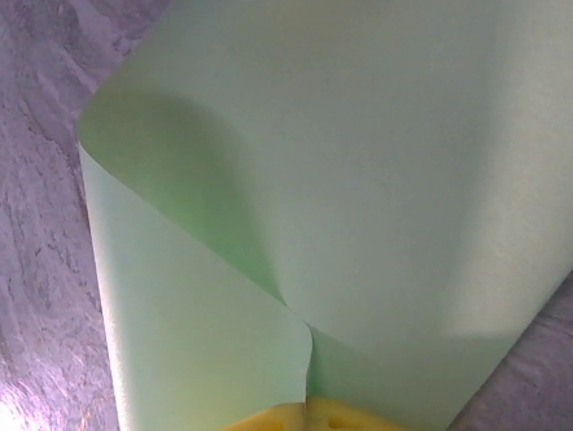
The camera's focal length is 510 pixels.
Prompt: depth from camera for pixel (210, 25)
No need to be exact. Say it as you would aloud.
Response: eleven centimetres

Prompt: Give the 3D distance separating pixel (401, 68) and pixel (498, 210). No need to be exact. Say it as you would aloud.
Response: three centimetres

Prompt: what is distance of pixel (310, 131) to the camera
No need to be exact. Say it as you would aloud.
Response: ten centimetres

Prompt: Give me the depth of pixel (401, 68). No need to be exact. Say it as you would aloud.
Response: nine centimetres

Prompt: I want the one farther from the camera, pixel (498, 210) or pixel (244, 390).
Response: pixel (244, 390)

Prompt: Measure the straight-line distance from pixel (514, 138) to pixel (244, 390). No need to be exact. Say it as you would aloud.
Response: seven centimetres

